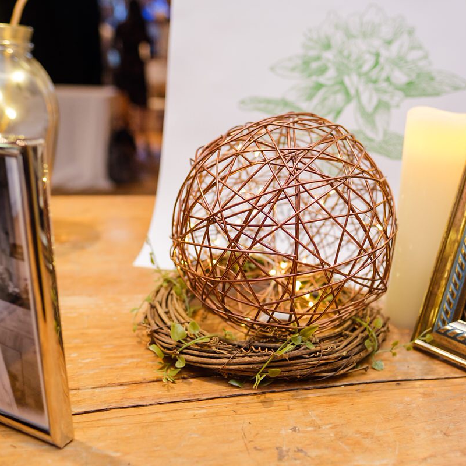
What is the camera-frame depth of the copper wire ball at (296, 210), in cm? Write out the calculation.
Edge pixels: (172, 223), (395, 223)
True span across the view ≈ 22.7 cm
Apparent span = 395 - 172 = 223 px
Focal length ≈ 490 px
Depth = focal length * true span / apparent span = 490 * 22.7 / 223 = 49.9 cm
